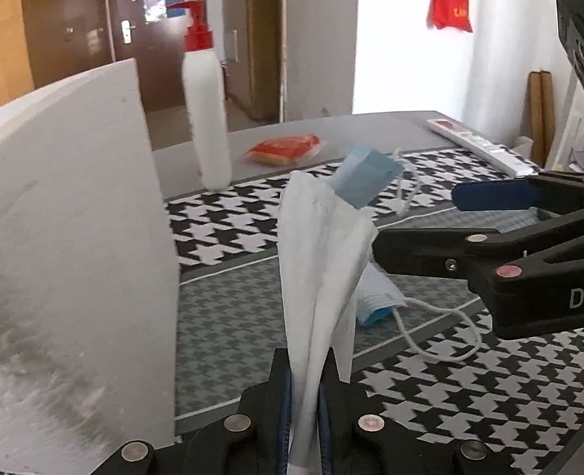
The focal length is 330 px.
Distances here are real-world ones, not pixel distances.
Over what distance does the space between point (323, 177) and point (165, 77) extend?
11.783ft

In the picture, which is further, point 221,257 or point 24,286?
point 221,257

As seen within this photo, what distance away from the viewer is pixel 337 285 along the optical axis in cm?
12.7

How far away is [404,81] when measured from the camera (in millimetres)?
1362

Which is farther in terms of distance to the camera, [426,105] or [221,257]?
[426,105]

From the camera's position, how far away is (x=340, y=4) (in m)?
1.190

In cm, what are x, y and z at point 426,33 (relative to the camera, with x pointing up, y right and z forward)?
(95.3, 59.8, 124.0)

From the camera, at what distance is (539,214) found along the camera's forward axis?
1.004ft

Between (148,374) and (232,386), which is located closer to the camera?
(148,374)

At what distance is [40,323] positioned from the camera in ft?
0.207

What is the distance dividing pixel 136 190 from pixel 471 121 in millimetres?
1972

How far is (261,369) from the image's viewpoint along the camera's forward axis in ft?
0.600

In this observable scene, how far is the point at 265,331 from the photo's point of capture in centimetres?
20.4

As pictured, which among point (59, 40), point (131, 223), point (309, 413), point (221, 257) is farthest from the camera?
point (59, 40)

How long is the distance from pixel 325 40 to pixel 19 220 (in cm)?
165.0

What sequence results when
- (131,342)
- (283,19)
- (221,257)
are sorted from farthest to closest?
(283,19), (221,257), (131,342)

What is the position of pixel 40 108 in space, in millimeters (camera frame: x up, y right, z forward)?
(39, -71, 70)

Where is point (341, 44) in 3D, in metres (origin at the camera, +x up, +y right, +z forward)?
(0.860, 0.207, 1.296)

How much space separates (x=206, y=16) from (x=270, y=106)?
4.888ft

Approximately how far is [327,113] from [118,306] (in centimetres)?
163.0

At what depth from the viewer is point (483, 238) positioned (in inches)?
3.71

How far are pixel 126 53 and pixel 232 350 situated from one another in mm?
3761

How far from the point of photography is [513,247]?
8.5 centimetres
